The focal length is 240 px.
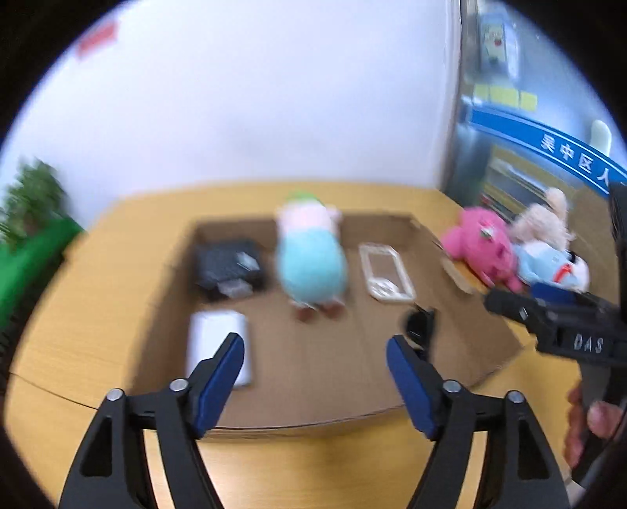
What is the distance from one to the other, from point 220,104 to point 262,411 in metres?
0.838

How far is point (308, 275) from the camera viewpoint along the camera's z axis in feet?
1.024

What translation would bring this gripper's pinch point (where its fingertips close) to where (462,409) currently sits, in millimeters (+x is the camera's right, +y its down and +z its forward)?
(49, 11, -72)

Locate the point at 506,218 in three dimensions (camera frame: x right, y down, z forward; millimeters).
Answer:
(703, -192, 663)

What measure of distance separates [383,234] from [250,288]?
0.949 ft

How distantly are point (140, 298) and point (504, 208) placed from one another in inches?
43.13

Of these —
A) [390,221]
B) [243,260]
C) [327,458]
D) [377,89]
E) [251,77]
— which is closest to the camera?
[327,458]

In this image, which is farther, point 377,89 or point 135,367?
point 377,89

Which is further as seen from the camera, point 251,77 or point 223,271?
point 251,77

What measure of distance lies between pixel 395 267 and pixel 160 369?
420 mm

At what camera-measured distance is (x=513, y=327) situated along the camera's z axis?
1.123 ft

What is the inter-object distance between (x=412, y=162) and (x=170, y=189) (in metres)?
0.961

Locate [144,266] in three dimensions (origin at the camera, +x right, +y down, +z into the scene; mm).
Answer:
(-357, -9, 413)

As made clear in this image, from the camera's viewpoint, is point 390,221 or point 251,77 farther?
point 251,77

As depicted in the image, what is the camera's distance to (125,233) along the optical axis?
0.511 meters

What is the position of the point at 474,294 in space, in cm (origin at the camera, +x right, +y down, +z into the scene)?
(24.4, 3.7, 30.9)

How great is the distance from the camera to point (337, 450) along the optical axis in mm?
204

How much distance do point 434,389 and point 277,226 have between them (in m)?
0.391

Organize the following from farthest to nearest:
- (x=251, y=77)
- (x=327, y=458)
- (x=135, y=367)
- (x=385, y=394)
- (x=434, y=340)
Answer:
(x=251, y=77) → (x=434, y=340) → (x=385, y=394) → (x=327, y=458) → (x=135, y=367)

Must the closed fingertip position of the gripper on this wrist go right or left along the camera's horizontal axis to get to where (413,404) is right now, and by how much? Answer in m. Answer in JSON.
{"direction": "right", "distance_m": 0.038}

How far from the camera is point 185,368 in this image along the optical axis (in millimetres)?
257

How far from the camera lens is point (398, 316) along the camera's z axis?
35.4 cm

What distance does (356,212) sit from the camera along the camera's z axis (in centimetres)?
45.1

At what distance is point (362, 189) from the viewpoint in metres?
0.814

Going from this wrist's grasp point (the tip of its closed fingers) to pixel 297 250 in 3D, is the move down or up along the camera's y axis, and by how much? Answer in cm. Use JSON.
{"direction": "up", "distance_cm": 6.2}

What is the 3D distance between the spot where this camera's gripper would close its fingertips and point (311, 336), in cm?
19.7

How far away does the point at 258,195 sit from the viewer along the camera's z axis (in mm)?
703
